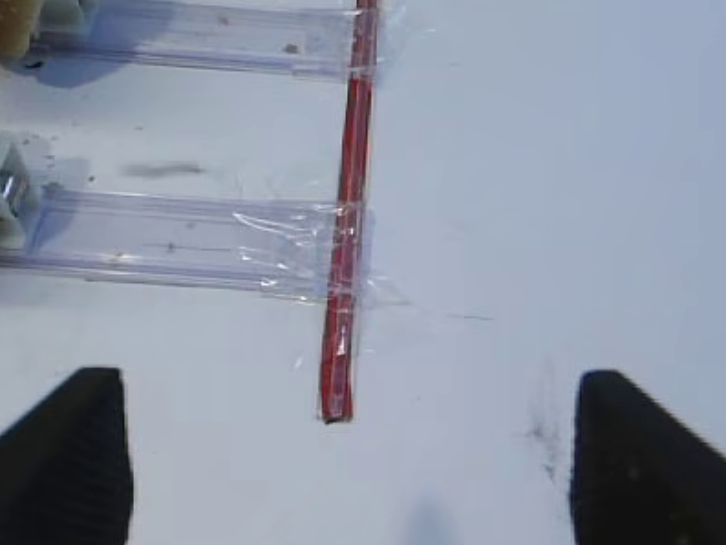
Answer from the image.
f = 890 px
fingertips to the red strip near (364,90) = 11 inches
